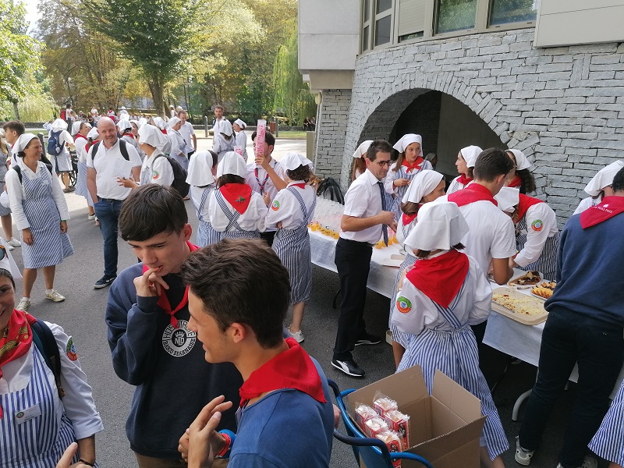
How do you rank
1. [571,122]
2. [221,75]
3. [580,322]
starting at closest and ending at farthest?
[580,322] < [571,122] < [221,75]

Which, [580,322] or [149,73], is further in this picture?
[149,73]

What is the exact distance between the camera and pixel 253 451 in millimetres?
1031

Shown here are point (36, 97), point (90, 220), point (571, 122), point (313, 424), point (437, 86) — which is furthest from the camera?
point (36, 97)

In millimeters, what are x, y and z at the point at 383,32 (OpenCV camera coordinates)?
(1436, -4056, 8828)

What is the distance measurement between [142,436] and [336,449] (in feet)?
6.24

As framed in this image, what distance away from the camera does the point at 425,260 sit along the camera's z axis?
2.59 metres

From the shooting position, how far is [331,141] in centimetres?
1098

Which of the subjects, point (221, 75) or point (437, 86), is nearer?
point (437, 86)

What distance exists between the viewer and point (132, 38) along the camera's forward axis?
21.3m

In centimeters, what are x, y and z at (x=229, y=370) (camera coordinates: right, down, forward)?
(-33, 54, 174)

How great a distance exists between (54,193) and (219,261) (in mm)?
4781

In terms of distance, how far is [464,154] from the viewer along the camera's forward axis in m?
5.06

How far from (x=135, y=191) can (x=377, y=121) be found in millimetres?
8182

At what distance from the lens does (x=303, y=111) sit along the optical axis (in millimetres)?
27047

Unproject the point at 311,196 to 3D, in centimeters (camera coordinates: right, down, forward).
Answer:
(0, -39, 452)

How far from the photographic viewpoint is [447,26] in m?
6.96

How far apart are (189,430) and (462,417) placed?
58.5 inches

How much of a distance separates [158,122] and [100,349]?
946 cm

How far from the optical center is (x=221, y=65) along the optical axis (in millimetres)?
34719

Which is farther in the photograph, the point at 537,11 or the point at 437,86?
the point at 437,86

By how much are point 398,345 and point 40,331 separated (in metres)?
2.60

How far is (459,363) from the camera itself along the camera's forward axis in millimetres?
2580
